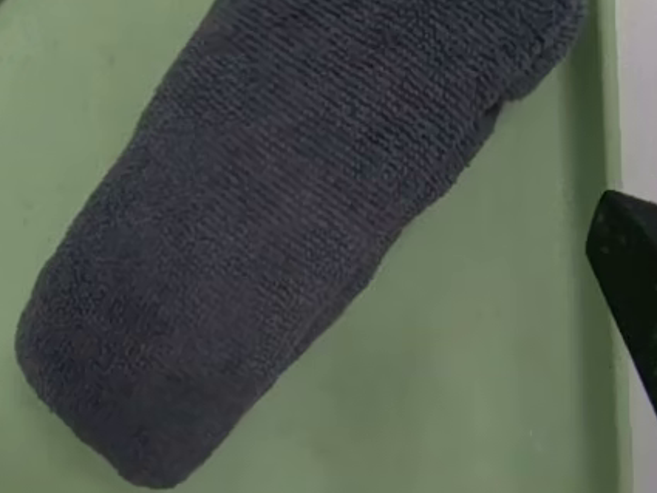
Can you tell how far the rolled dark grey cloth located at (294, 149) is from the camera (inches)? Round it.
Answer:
7 in
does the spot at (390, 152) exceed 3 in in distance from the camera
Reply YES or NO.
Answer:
YES
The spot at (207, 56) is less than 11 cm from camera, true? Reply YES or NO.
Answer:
NO
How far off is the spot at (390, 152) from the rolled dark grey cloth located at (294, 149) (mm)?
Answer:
16 mm
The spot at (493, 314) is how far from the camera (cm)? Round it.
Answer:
22 cm
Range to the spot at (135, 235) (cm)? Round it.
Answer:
18 cm
